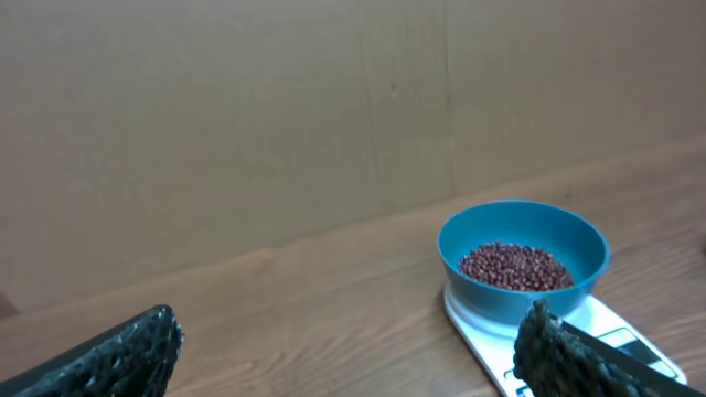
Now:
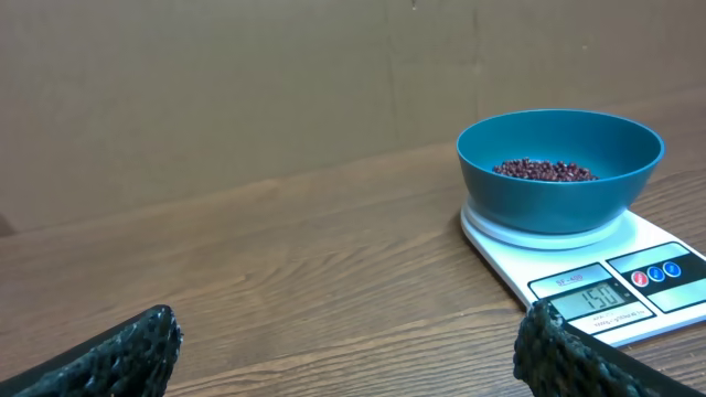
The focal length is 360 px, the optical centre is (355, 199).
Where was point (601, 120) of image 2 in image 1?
[560, 214]
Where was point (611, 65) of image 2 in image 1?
[571, 132]
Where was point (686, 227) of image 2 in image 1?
[636, 306]
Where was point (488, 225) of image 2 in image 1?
[466, 312]
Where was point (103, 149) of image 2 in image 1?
[106, 230]
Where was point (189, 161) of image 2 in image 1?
[189, 236]
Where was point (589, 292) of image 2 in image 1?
hidden
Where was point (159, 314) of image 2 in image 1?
on the gripper
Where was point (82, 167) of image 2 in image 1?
[85, 247]
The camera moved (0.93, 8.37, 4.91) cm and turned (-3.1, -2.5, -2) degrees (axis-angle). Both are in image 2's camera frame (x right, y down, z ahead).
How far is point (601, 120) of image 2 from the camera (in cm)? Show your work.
Same point in image 1: (560, 214)
Lens distortion: small
Corrected for the turn = (560, 214) rotated by (3.1, 2.5, 2) degrees = (581, 202)
Shift in y = 202 - 120 = 82 px
Pixels from centre = 202 - 199 = 3 px
Depth = (focal length · move down - pixels from centre · move ahead) / shift = (360 · 8.37 - 3 · 4.91) / 82 = (3013.2 - 14.73) / 82 = 2998.47 / 82 = 36.6 cm
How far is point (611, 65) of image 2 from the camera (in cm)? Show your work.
Same point in image 1: (571, 132)
Lens distortion: small
Corrected for the turn = (571, 132) rotated by (3.1, 2.5, 2) degrees = (598, 118)
Shift in y = 118 - 65 = 53 px
Pixels from centre = 118 - 199 = -81 px
Depth = (focal length · move down - pixels from centre · move ahead) / shift = (360 · 8.37 - (-81) · 4.91) / 53 = (3013.2 - (-397.71)) / 53 = 3410.91 / 53 = 64.4 cm
